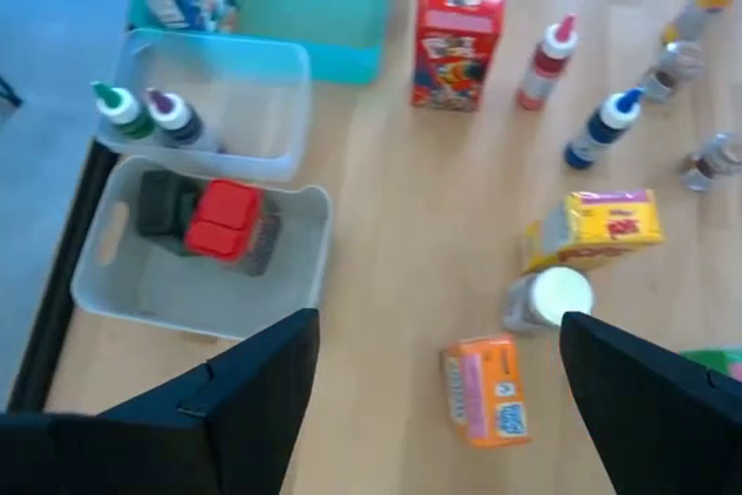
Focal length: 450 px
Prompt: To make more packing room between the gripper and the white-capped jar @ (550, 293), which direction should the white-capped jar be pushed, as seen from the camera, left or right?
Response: right

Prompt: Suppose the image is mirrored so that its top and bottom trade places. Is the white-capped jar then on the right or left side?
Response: right

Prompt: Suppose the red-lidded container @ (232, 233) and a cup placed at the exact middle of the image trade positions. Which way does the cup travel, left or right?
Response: left

